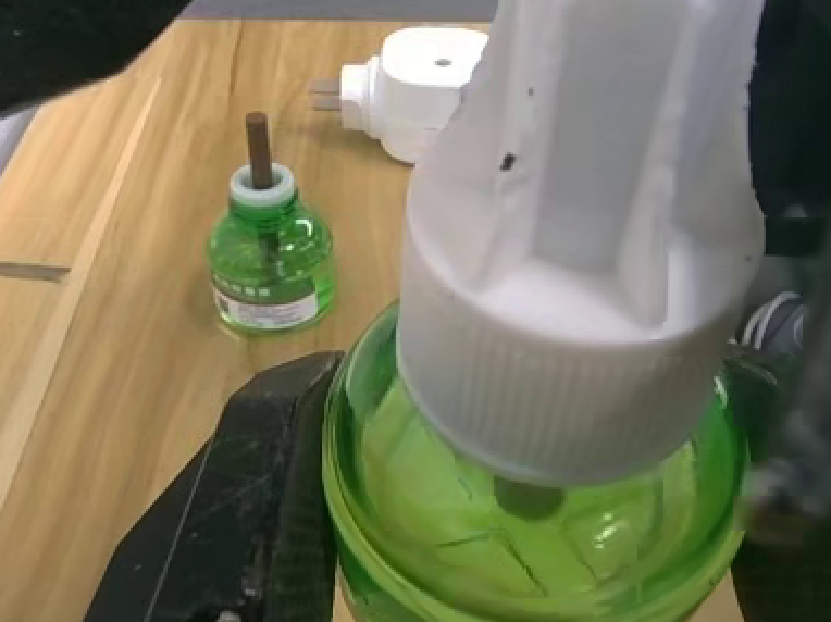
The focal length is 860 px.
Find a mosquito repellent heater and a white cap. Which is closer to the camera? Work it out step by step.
Mosquito repellent heater: at (420, 85), depth ≈ 36.3 cm
White cap: at (551, 390), depth ≈ 5.8 cm
Depths: 5.8 < 36.3
Closer: white cap
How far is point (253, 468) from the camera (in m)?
0.069
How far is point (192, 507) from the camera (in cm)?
6.6
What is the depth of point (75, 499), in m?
0.239
